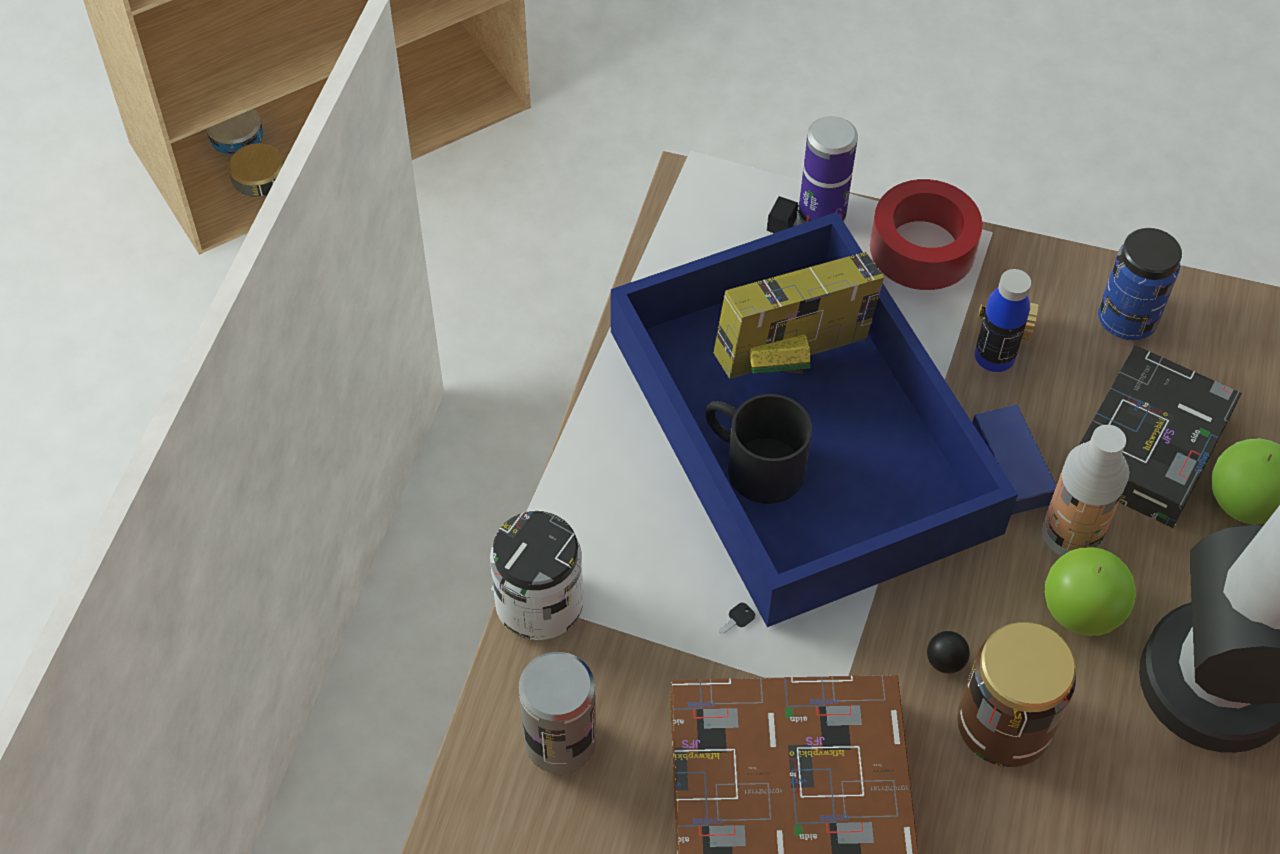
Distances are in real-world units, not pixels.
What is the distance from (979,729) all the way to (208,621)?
81.6cm

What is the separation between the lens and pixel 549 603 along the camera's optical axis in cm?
172.6

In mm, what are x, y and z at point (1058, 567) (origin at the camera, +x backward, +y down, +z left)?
(-1768, 132, -393)

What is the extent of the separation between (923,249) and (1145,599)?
0.437m

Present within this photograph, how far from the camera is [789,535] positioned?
185.1 cm

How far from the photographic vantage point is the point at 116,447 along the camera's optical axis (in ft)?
8.706

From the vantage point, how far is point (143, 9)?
2.442 meters

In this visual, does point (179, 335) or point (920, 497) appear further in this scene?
point (179, 335)

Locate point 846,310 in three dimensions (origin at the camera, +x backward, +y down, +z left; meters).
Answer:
(-1.896, -0.117, -0.208)

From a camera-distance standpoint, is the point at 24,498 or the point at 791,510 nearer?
the point at 791,510

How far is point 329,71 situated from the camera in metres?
2.713

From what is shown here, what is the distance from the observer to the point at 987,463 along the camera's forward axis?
5.952 feet

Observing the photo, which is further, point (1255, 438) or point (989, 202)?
point (989, 202)

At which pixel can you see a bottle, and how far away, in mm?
(1087,492), 1745 mm

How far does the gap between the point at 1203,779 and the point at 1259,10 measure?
183.1 cm

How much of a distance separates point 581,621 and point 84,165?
1.520 metres

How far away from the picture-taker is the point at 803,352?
1865 mm

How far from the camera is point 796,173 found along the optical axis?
294.3cm
